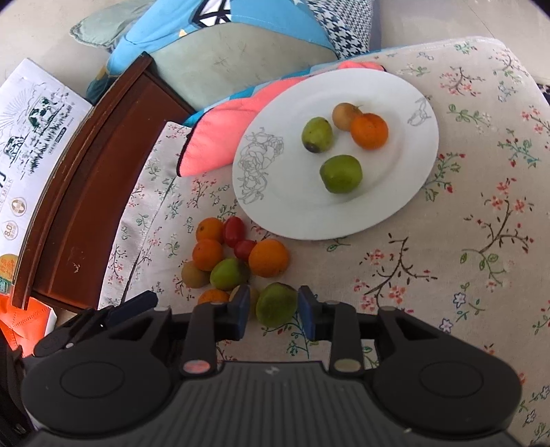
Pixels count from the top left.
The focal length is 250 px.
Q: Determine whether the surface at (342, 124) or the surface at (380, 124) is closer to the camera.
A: surface at (380, 124)
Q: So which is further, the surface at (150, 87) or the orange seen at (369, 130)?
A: surface at (150, 87)
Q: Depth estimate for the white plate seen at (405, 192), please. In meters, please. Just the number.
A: 0.163
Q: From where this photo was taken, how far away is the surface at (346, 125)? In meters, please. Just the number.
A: 0.205
